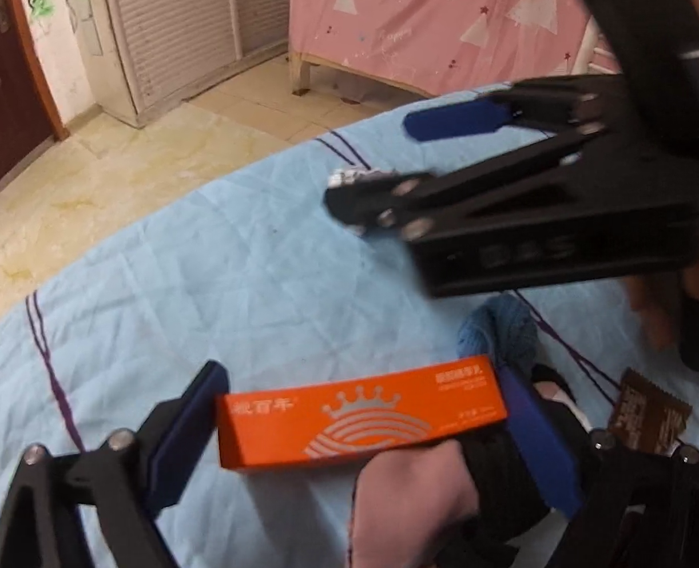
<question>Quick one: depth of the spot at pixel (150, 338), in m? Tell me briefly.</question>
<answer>The spot at pixel (150, 338) is at a depth of 0.132 m.</answer>
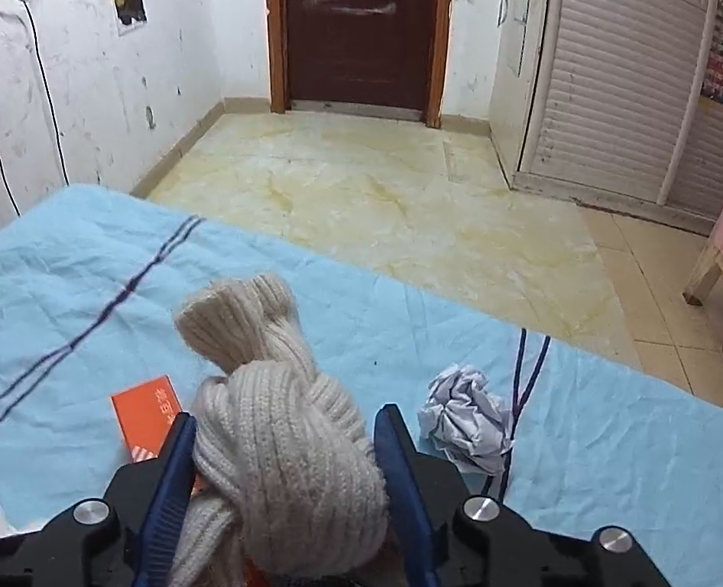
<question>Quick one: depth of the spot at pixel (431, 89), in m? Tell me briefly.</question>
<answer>The spot at pixel (431, 89) is at a depth of 2.241 m.</answer>
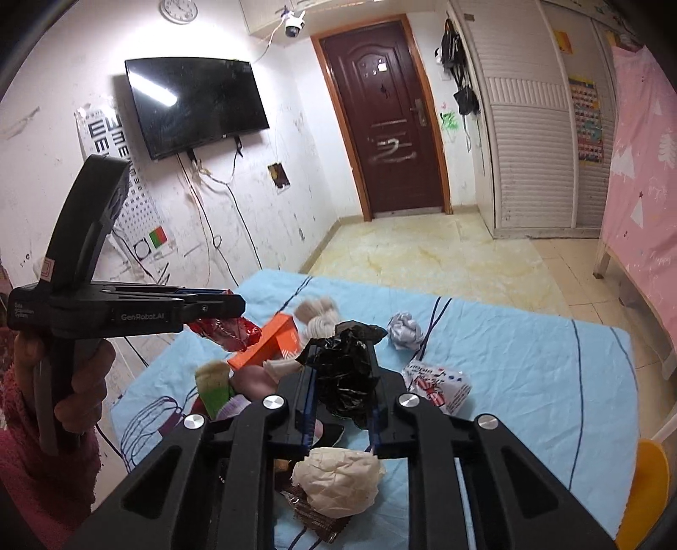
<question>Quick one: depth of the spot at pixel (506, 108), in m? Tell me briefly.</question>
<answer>The spot at pixel (506, 108) is at a depth of 1.143 m.</answer>
